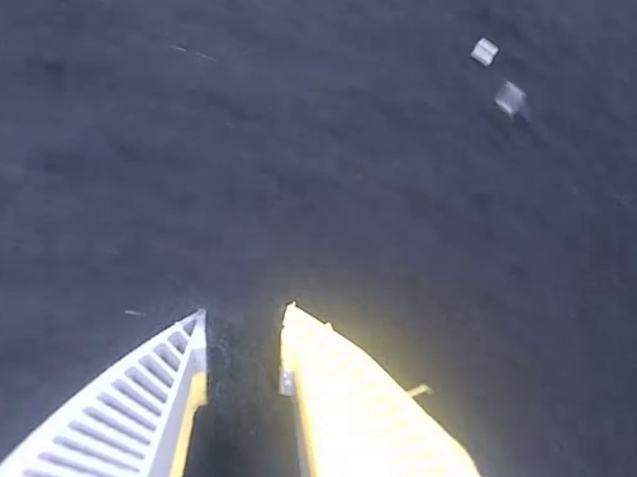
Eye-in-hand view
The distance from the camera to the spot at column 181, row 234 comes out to 148 mm.
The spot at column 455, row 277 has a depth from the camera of 171 mm.
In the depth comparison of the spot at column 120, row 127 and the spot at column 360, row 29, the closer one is the spot at column 120, row 127.
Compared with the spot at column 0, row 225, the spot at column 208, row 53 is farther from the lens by 21 mm.
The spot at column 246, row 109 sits 158 mm from the camera.
